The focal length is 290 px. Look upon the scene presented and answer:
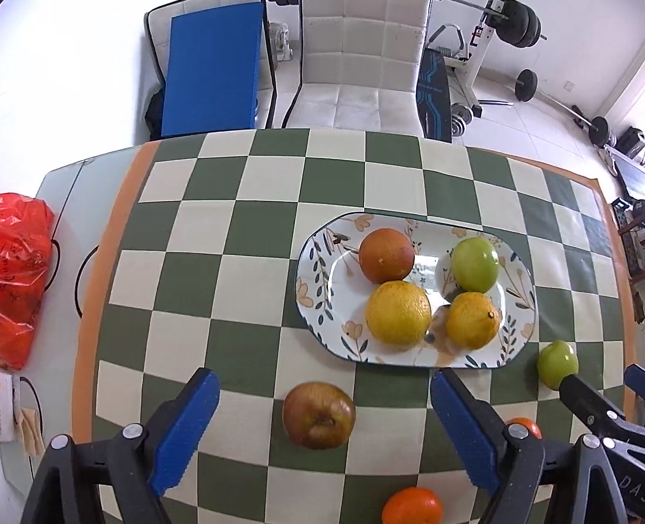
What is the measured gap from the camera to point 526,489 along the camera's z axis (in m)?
0.04

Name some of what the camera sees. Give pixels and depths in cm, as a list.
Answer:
- brownish apple [318, 415]: 21.0 cm
- pale padded chair [358, 56]: 77.9 cm

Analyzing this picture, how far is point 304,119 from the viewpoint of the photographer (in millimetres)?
796

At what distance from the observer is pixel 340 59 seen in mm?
792

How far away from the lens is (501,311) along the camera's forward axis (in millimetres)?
287

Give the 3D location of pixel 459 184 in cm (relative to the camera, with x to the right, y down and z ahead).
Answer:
(18.6, -11.0, 35.9)

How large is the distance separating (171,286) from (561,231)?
0.55 m

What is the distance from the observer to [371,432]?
0.25 metres

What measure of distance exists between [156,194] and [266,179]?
16.1 centimetres

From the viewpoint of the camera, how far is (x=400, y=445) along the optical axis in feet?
0.80

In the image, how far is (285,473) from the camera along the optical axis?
23.4 cm

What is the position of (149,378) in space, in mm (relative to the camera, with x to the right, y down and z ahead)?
(-197, 127, 267)

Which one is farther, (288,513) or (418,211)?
(418,211)

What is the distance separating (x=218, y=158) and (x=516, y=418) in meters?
0.51

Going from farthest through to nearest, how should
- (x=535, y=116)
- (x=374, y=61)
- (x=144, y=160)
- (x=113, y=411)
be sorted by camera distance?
(x=535, y=116) → (x=374, y=61) → (x=144, y=160) → (x=113, y=411)

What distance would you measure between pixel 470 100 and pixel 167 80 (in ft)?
5.53

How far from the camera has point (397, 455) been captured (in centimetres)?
24.0

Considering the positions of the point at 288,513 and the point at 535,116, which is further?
the point at 535,116
